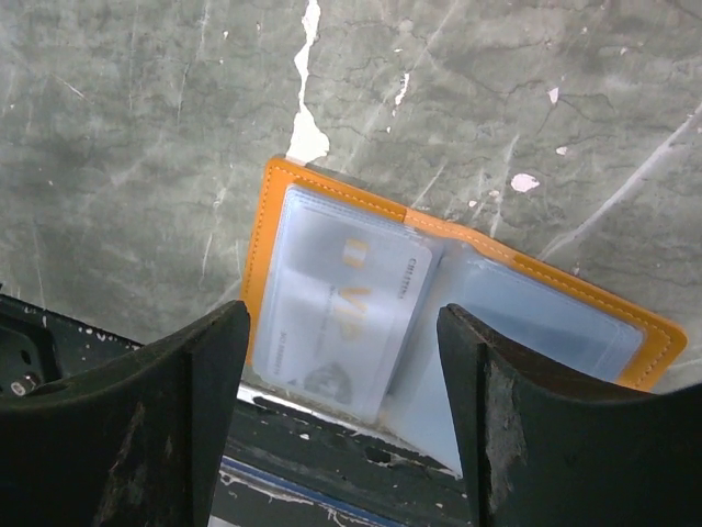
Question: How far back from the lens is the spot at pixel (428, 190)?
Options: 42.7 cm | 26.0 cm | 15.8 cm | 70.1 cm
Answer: 15.8 cm

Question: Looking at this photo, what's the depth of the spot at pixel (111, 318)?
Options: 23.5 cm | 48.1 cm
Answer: 23.5 cm

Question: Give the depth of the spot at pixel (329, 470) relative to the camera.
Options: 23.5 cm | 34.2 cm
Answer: 23.5 cm

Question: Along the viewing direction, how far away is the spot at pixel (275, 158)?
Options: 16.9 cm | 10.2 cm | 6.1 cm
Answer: 16.9 cm

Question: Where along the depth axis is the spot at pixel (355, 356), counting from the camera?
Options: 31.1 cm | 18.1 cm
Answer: 18.1 cm

